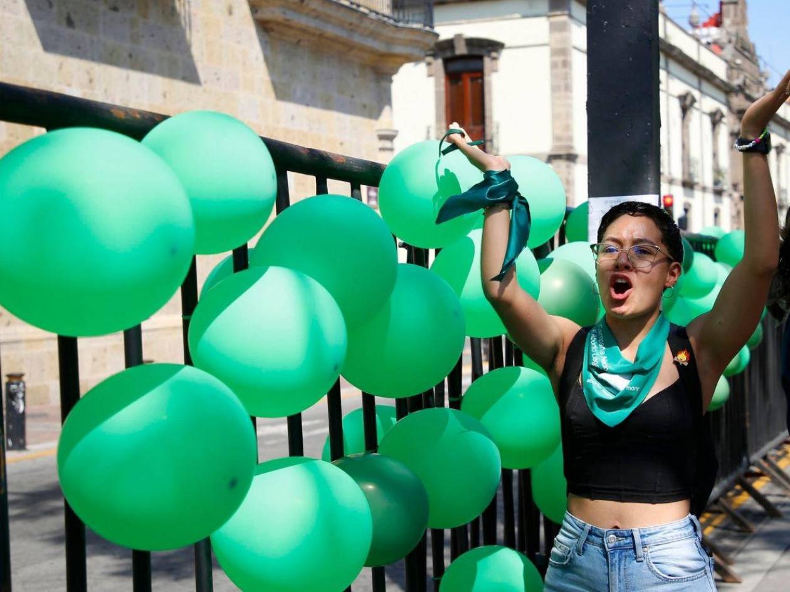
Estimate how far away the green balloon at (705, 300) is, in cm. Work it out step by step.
Endpoints: (690, 303), (723, 282)
Actual size ~ 22.9 cm
Size in the image = sqrt((723 - 690)**2 + (303 - 282)**2) = 39 px
Focal length ~ 1030 px
Distance from the camera = focal length * actual size / size in the image = 1030 * 22.9 / 39 = 604.8 cm
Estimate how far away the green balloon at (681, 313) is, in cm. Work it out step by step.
Endpoints: (669, 320), (693, 302)
Actual size ~ 15.5 cm
Size in the image = sqrt((693 - 669)**2 + (320 - 302)**2) = 30 px
Distance from the camera = focal length * actual size / size in the image = 1030 * 15.5 / 30 = 532.2 cm
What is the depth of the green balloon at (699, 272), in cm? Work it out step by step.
Endpoints: (707, 256), (683, 297)
Actual size ~ 27.0 cm
Size in the image = sqrt((707 - 683)**2 + (297 - 256)**2) = 48 px
Distance from the camera = focal length * actual size / size in the image = 1030 * 27.0 / 48 = 579.4 cm
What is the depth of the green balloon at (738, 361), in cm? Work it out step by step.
Endpoints: (749, 348), (726, 377)
Actual size ~ 23.3 cm
Size in the image = sqrt((749 - 726)**2 + (377 - 348)**2) = 37 px
Distance from the camera = focal length * actual size / size in the image = 1030 * 23.3 / 37 = 648.6 cm
